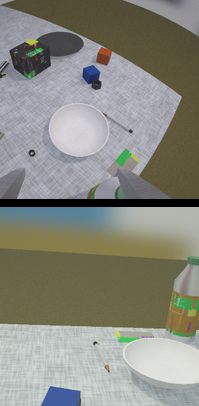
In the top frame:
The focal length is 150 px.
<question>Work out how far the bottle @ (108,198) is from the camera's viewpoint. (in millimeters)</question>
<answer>around 189 millimeters</answer>
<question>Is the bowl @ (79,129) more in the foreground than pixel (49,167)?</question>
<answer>no</answer>
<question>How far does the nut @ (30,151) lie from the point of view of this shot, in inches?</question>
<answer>around 13.5 inches</answer>
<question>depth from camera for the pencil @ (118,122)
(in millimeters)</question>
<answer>around 444 millimeters</answer>
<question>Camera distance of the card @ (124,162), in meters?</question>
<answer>around 0.378 meters</answer>
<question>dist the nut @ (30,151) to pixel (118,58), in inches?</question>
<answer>around 20.6 inches</answer>
